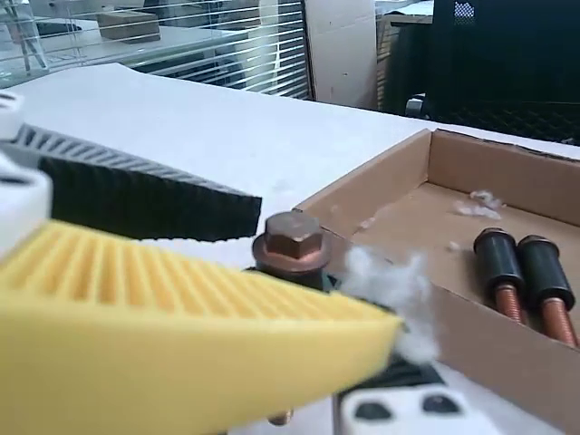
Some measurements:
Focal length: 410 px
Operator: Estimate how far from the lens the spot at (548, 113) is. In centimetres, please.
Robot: 63.8 centimeters
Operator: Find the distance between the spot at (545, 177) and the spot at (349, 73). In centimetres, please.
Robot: 105.8 centimeters
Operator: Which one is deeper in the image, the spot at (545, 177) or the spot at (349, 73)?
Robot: The spot at (349, 73)
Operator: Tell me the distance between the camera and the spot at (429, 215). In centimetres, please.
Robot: 26.8 centimeters
